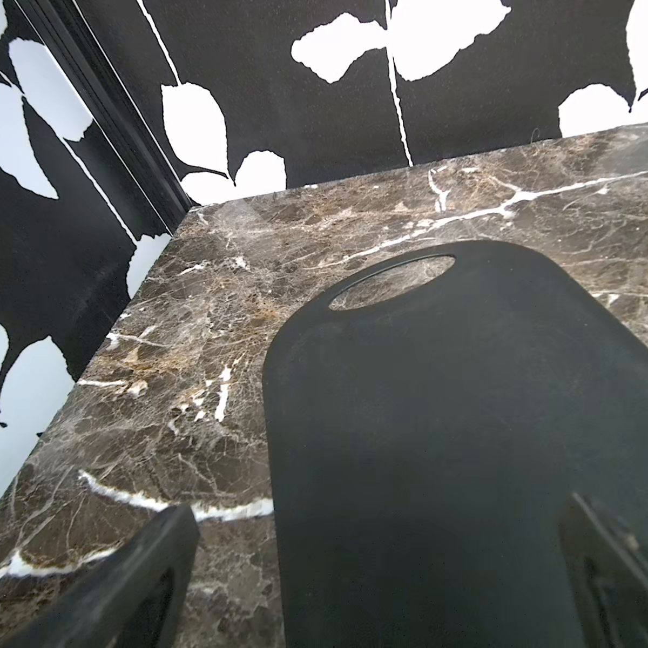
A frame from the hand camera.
In the direction the gripper is pointing, how far off is the cutting board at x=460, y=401?
[A] 4.5cm
[B] 9.6cm
Answer: B
what's the side-to-side gap from the fingers to the cutting board
[A] right: 4.9cm
[B] left: 4.9cm
Answer: A
